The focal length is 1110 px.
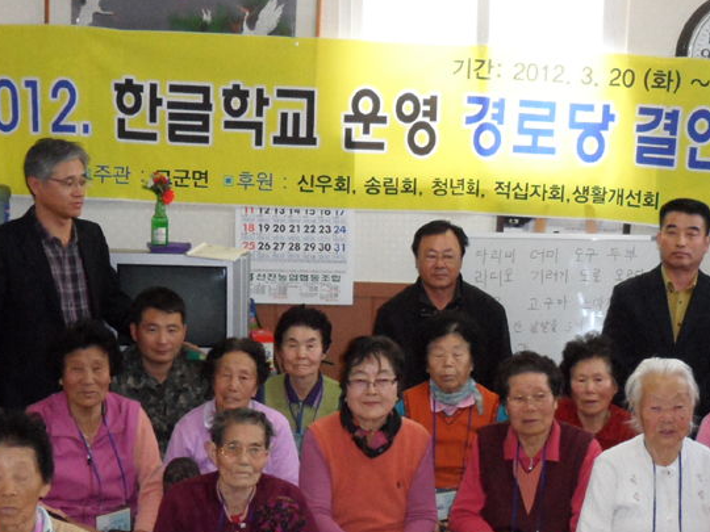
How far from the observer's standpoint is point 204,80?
5.82 metres

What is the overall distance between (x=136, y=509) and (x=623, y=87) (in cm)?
337

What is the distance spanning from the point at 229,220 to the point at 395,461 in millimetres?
2531

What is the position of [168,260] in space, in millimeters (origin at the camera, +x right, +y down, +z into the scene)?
(-846, -18, 5111)

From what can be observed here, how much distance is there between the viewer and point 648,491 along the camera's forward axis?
343cm

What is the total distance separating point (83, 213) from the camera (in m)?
5.93

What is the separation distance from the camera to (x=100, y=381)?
3845 millimetres

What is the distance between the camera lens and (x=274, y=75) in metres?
5.84

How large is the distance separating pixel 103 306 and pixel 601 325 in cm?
264

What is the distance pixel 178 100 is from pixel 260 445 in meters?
3.07

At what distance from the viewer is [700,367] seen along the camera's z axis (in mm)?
4770

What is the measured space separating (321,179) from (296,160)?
160 mm

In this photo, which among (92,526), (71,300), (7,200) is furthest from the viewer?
(7,200)

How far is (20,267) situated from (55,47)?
5.68 ft

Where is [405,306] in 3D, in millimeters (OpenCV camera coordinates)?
(214, 175, 4702)

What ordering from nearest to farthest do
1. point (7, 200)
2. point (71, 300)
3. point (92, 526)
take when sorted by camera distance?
1. point (92, 526)
2. point (71, 300)
3. point (7, 200)

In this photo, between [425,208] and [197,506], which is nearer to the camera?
[197,506]

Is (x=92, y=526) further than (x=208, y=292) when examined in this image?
No

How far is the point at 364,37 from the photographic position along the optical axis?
5.90 meters

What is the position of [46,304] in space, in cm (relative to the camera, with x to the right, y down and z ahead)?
(-123, 16, 449)

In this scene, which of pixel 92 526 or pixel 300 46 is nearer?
pixel 92 526

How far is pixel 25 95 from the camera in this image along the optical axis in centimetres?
579

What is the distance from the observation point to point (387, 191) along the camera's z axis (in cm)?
589
